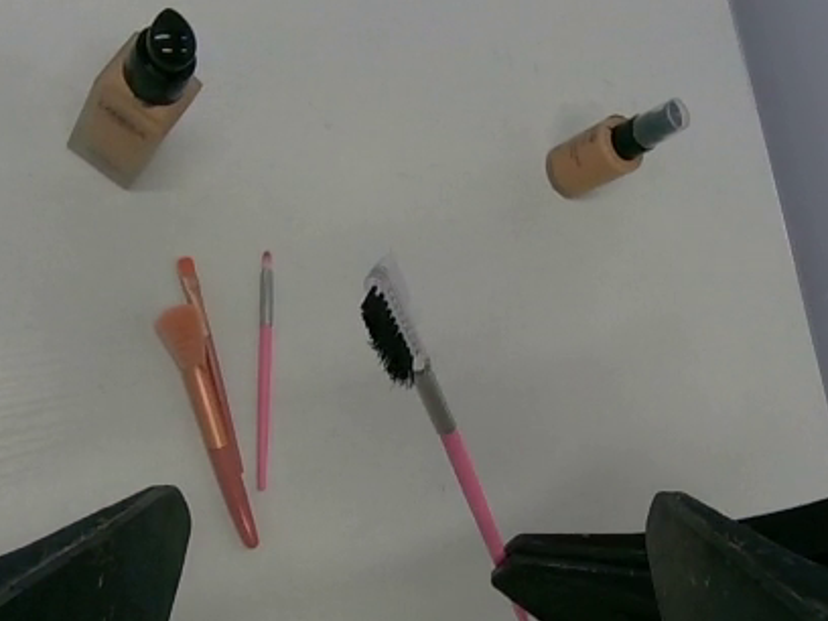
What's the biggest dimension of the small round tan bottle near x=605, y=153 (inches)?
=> Around 3.7 inches
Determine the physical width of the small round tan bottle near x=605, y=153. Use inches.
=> Around 1.4 inches
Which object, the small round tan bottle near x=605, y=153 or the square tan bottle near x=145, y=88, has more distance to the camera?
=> The small round tan bottle
